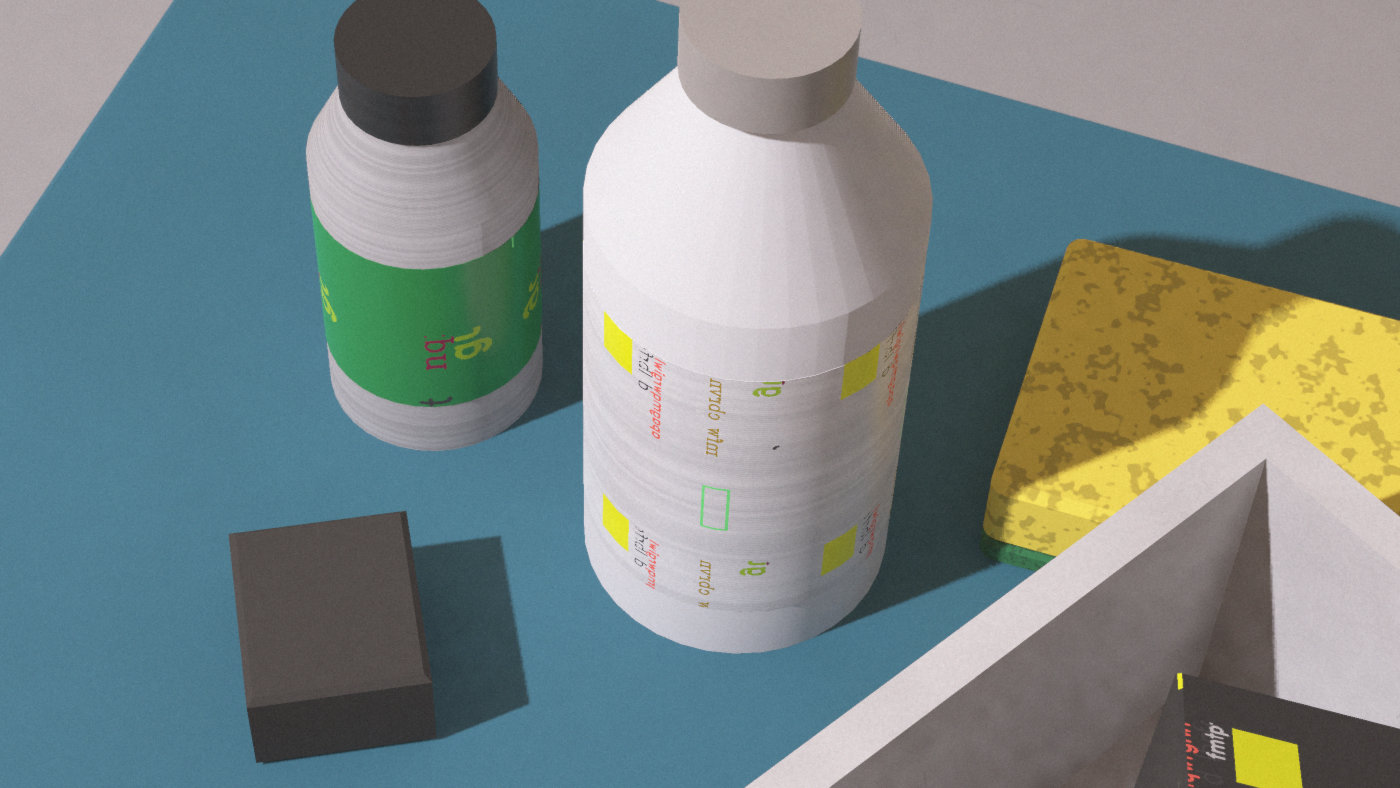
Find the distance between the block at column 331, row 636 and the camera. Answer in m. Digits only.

0.547

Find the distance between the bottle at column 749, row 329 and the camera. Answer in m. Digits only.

0.494

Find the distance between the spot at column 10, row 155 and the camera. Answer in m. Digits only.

1.854

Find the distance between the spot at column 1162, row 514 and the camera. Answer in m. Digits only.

0.505

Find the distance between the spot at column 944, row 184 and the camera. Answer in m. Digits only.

0.652

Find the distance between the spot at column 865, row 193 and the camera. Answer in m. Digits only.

0.493

